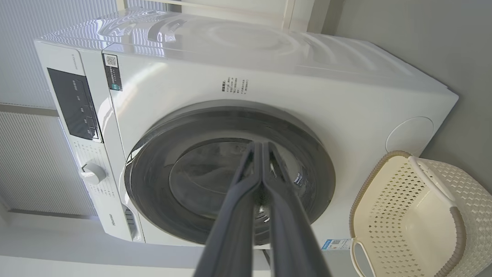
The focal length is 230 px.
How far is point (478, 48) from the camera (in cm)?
41.4
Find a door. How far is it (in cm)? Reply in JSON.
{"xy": [153, 176], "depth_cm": 47.4}
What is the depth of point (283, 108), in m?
0.430
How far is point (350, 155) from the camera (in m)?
0.501
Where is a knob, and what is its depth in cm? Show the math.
Location: (94, 173)
Endpoints: (84, 164), (99, 182)
Size in pixels = √((99 − 84)² + (182 − 164)²) = 23 px
Actual size ≈ 5.2 cm
Distance = focal length × actual size ÷ size in pixels = 230 × 5.2 ÷ 23 = 52.0 cm
